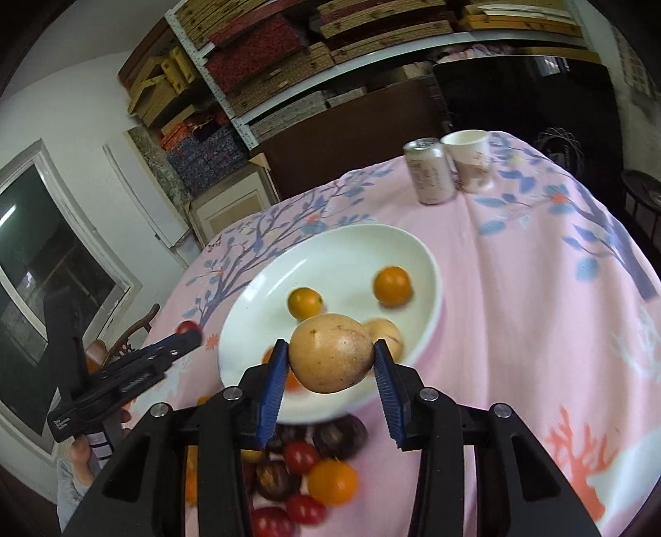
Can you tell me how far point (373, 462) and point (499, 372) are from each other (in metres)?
0.118

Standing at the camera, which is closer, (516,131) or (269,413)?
(269,413)

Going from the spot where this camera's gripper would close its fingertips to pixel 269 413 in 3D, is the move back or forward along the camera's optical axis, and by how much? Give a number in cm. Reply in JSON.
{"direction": "back", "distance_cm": 5.1}

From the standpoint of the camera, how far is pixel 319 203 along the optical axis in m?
0.520

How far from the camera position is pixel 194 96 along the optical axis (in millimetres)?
1064

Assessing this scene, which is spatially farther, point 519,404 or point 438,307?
point 438,307

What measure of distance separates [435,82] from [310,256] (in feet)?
3.219

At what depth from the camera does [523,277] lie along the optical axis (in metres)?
0.191

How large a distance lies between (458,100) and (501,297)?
930 millimetres

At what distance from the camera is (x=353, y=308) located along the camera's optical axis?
10.65 inches

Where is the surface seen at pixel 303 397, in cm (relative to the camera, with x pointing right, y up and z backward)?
(-2.6, -10.5, -21.3)

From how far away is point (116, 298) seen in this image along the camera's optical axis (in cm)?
103.0

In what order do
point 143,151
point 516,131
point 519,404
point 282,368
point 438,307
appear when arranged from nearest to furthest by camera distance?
point 282,368
point 519,404
point 438,307
point 516,131
point 143,151

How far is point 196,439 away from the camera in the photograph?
0.060m

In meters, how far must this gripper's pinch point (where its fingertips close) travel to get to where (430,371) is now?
0.106

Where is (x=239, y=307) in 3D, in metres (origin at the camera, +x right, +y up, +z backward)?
(-0.124, -0.035, -0.326)

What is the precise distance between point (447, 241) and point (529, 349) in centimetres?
16.8

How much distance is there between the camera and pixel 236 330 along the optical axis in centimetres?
30.3

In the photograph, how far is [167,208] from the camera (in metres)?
1.289

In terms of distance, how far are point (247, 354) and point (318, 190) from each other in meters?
0.417

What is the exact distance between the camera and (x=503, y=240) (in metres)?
0.234

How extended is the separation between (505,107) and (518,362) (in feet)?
3.435

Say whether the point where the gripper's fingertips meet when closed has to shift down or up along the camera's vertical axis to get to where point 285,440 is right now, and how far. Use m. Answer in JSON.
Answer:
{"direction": "down", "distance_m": 0.095}

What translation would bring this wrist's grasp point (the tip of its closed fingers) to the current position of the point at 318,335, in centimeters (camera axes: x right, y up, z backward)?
(-0.7, 1.2, 1.7)

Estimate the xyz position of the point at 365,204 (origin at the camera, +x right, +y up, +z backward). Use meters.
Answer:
(0.058, 0.135, -0.430)

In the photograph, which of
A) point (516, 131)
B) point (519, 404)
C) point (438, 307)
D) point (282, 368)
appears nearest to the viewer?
point (282, 368)

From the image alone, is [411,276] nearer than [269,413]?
No
